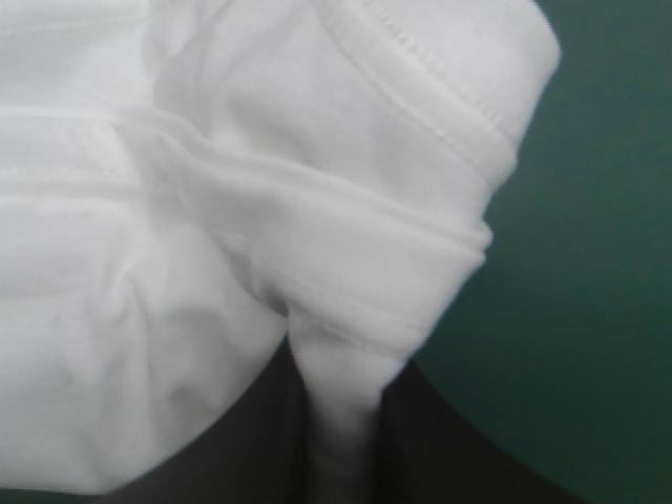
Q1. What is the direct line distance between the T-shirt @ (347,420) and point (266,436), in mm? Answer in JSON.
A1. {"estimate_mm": 25}

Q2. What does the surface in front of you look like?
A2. It is a plain, dark green surface.

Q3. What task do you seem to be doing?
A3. Handling or folding white fabric

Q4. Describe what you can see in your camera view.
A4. A bunched and folded piece of white fabric with stitched seams lies over a plain dark green surface, with blurry dark shapes at the bottom edge.

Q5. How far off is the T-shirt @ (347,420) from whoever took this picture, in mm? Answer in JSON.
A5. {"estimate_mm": 96}

